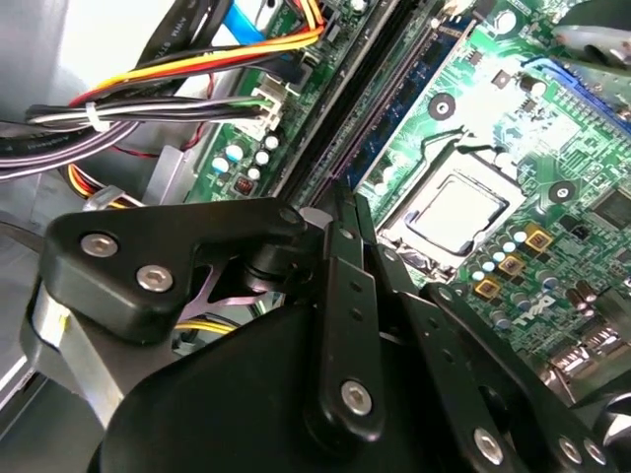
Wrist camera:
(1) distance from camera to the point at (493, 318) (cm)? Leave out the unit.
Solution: 23
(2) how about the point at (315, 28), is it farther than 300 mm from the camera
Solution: No
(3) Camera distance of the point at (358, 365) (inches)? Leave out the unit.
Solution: 3
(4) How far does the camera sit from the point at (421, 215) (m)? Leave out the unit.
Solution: 0.19
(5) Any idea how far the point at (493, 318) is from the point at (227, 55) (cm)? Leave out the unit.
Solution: 20
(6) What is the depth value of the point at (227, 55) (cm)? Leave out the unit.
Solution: 12
